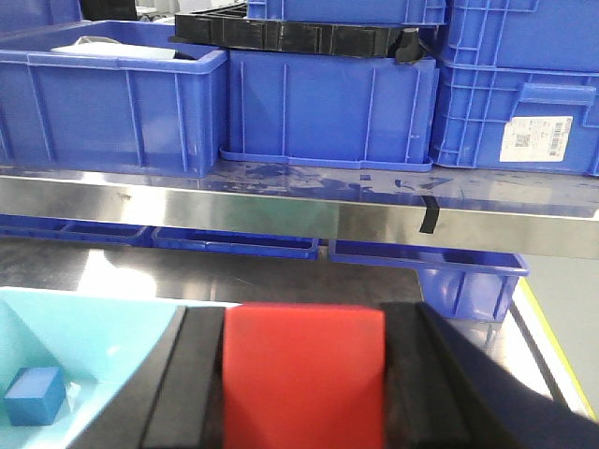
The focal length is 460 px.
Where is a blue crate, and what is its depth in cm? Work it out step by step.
Position in the image: (304, 109)
Endpoints: (229, 106), (431, 115)
Apparent size = sqrt((431 - 229)**2 + (115 - 106)**2) = 202 px
True size ~ 32.2 cm
Depth = focal length * true size / apparent size = 460 * 32.2 / 202 = 73.3 cm
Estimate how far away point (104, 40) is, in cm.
84.3
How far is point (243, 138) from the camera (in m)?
0.765
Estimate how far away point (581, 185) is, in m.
0.728
